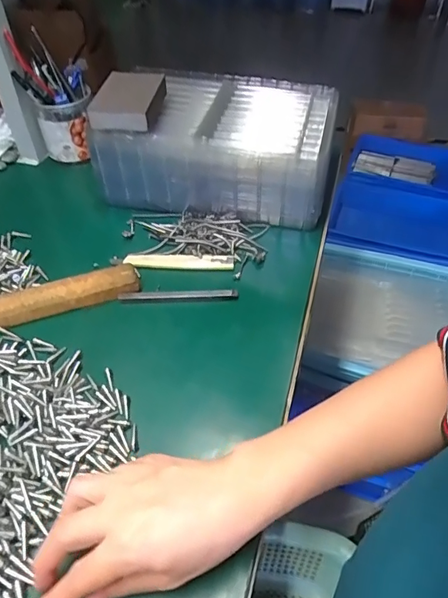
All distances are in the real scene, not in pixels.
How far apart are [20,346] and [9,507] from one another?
0.508 feet

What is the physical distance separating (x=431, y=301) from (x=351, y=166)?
1.055 m

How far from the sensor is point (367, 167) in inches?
67.64

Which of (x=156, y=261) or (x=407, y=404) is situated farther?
(x=156, y=261)

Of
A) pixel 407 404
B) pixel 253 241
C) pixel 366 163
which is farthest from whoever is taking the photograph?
pixel 366 163

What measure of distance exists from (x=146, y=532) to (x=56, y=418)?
15.0 centimetres

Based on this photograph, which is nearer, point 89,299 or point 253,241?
point 89,299

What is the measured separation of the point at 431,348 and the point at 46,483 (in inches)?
12.21

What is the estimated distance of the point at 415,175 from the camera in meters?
1.727

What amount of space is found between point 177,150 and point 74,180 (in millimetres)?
234

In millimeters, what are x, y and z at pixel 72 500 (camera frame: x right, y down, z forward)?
(-97, 129, 303)

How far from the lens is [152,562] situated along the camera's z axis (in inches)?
10.89

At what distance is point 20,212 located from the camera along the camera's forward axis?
0.711 m

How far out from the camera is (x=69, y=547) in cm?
28.9

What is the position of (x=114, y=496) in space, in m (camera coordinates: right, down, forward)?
(-0.069, 0.125, 0.299)

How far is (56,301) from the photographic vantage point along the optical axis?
47.3 cm

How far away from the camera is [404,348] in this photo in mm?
782

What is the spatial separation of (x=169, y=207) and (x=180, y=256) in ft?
0.311

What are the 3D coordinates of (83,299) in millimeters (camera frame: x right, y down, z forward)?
(-143, 0, 480)

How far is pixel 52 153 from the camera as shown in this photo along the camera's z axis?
652 mm

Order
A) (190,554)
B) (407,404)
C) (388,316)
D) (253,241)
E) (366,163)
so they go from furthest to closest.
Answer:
1. (366,163)
2. (388,316)
3. (253,241)
4. (407,404)
5. (190,554)

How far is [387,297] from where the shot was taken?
859 mm

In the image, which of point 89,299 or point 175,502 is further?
point 89,299
